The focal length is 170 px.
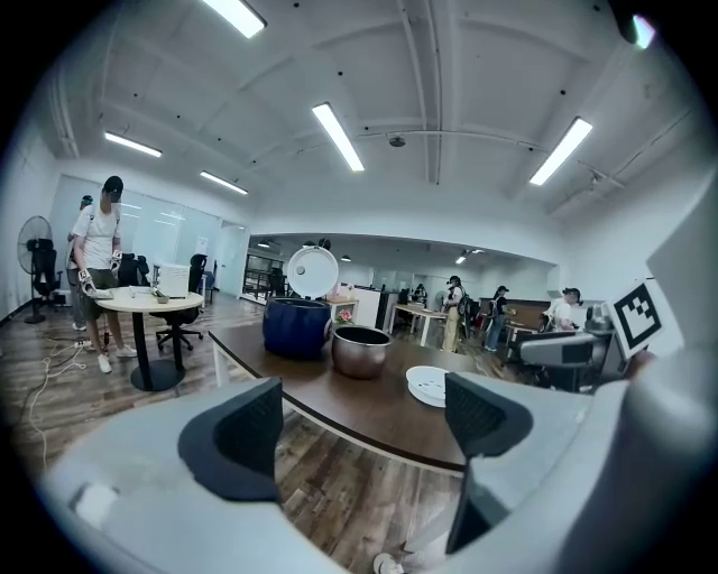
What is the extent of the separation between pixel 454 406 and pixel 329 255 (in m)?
0.842

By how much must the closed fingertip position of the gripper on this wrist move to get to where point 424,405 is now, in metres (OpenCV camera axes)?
(0.167, 0.277, 0.321)

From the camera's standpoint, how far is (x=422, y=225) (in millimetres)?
3023

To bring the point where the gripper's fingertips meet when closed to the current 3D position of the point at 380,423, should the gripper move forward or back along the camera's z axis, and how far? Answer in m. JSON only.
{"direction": "forward", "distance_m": 0.237}

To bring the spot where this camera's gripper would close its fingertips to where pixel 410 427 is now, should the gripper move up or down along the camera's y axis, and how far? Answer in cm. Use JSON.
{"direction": "down", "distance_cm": 27.1}

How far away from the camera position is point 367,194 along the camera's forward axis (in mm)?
3327

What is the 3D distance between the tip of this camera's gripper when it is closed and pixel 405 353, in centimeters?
80.3

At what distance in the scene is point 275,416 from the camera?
6.7cm

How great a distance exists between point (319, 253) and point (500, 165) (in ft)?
10.821

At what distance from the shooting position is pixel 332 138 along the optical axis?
1618 mm

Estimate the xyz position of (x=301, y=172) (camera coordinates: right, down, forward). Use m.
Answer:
(-1.571, -2.998, 3.510)

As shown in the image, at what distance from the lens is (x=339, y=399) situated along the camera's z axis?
0.417m

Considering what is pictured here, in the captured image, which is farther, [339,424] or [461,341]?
[461,341]

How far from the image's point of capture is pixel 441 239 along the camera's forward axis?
9.573 ft

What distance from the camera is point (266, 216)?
4337 millimetres

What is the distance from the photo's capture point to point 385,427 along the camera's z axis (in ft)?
1.095

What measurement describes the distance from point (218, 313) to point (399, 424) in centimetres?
408.2

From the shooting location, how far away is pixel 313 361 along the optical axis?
60.8 cm

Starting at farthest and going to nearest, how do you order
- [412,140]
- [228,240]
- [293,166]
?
[228,240], [293,166], [412,140]

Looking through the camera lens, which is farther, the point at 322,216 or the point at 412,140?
the point at 322,216

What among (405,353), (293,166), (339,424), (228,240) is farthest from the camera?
(228,240)

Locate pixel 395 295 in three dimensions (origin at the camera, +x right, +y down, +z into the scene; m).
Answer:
(0.710, 0.051, 3.900)

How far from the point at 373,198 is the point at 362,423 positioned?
3.751 metres

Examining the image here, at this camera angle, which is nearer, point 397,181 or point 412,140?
point 412,140

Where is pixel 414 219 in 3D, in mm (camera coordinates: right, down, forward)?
(963, -1444, 3068)

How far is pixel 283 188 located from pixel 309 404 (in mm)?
5375

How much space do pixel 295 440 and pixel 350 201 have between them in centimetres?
397.7
